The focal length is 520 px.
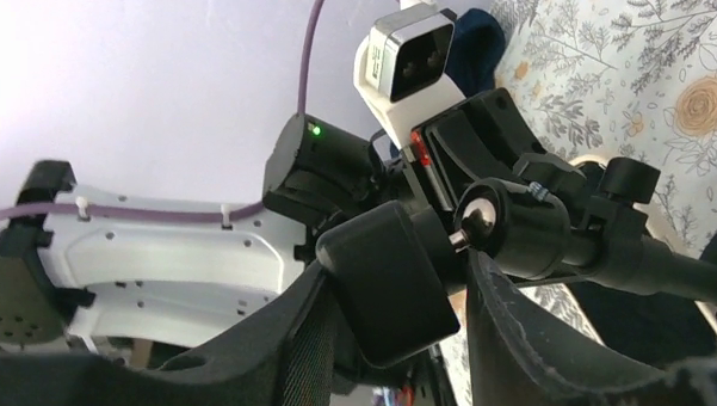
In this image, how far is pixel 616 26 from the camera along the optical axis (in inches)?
15.69

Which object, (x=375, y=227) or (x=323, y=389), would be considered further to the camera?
(x=375, y=227)

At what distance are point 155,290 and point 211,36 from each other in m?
0.348

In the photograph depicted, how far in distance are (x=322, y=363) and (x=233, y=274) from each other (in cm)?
31.6

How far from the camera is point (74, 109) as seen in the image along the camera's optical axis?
0.689m

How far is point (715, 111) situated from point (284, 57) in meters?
0.512

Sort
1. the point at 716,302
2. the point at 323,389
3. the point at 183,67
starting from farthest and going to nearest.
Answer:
the point at 183,67 → the point at 716,302 → the point at 323,389

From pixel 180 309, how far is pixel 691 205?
40.2cm

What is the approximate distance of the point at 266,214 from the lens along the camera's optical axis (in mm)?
400

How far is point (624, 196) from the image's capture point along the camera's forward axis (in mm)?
166

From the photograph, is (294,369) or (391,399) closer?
(294,369)

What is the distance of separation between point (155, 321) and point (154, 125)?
34.2 centimetres

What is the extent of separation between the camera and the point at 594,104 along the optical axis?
40.2cm

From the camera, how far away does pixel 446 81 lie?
0.984 feet

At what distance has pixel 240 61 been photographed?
0.675 metres

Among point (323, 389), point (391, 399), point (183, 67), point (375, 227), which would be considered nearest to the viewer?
point (323, 389)

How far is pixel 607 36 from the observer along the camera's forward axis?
0.406 meters

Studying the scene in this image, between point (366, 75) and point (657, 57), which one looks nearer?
point (366, 75)

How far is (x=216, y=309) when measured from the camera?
47.2 cm

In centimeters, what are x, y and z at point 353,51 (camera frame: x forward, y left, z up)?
(68.0, 0.5, 19.8)

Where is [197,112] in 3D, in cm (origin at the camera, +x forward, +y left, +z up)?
(70.8, 21.3, 12.0)

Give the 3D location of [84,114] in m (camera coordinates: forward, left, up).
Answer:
(0.694, 0.351, 0.115)

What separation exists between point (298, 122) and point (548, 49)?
286mm
